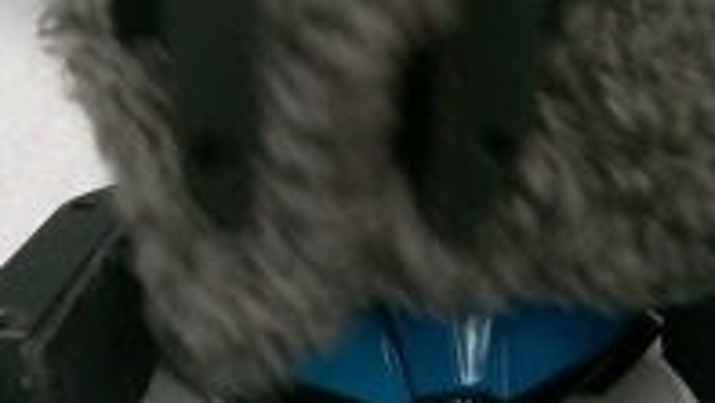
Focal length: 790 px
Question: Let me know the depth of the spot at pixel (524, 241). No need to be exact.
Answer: approx. 3 inches

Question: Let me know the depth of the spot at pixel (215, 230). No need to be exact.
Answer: approx. 3 inches

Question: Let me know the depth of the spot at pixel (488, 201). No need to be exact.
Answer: approx. 3 inches

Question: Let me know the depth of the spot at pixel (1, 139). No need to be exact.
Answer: approx. 5 inches

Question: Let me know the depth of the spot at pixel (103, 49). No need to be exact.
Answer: approx. 3 inches

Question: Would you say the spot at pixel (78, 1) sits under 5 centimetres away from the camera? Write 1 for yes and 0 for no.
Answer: 0

